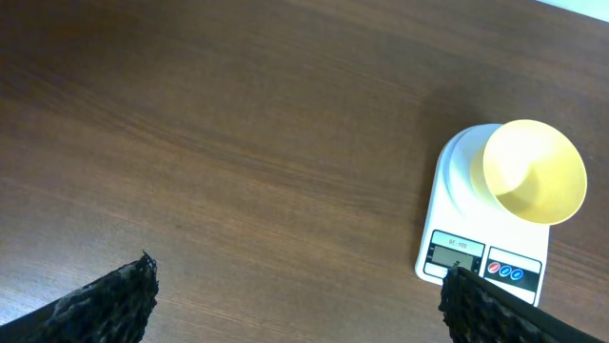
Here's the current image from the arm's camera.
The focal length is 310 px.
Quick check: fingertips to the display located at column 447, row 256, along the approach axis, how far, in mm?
220

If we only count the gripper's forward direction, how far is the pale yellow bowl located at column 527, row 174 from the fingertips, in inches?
10.7

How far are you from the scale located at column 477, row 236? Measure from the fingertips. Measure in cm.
35.7

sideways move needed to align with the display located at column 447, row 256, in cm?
right by 17.4

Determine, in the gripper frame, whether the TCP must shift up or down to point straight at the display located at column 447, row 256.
down

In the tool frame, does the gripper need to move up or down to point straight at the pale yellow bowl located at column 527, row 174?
down

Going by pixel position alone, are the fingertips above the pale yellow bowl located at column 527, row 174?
no

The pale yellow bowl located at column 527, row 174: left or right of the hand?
right

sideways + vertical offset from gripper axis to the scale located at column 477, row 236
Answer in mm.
right by 212, then down by 166

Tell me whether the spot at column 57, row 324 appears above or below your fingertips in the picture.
below

